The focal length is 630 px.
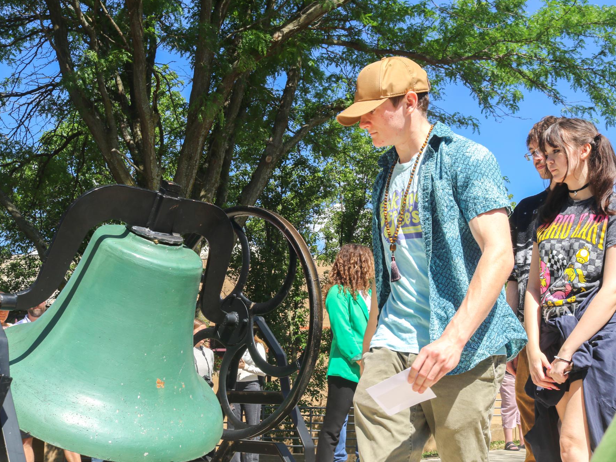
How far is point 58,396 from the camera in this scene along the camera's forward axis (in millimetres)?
1863

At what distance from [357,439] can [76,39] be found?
8.26m

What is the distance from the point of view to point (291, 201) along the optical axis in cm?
1484

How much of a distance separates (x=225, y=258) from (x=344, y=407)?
2.74 m

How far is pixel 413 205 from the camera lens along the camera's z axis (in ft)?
7.42

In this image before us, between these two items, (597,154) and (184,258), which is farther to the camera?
(597,154)

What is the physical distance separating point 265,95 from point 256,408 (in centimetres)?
591

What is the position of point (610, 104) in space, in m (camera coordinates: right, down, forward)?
(4.94, -2.06, 10.32)

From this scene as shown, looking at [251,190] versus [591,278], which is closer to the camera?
[591,278]

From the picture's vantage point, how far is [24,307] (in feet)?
6.90

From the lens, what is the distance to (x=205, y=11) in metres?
8.45

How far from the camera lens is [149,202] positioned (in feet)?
6.92

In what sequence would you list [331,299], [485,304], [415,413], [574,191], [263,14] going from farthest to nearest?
[263,14] > [331,299] > [574,191] > [415,413] > [485,304]

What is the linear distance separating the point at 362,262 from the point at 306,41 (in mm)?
5104

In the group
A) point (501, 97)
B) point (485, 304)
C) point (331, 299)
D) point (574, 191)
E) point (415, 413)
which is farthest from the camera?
point (501, 97)

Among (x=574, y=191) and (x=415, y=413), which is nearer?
(x=415, y=413)

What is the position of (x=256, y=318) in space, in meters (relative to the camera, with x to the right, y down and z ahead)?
(-0.24, 0.40, 2.91)

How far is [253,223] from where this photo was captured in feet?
48.0

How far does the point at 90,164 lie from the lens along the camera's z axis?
449 inches

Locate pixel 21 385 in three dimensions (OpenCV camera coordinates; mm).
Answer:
(-860, 466, 1895)

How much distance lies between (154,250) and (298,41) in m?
7.23

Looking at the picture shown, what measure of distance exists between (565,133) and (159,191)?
166 centimetres

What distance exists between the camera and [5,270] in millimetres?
12642
